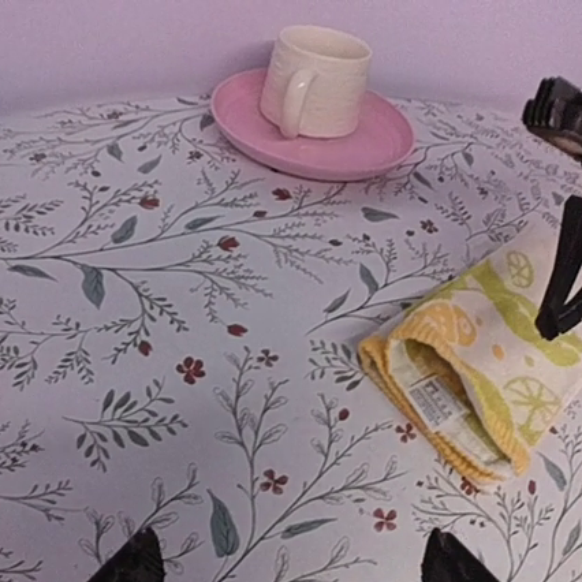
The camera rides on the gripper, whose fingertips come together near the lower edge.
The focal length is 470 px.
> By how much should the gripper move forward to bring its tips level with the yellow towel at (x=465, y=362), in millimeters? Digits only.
166
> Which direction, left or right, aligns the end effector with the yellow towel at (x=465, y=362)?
right
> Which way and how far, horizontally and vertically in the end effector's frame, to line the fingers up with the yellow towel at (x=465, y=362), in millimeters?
right by 102; down by 49
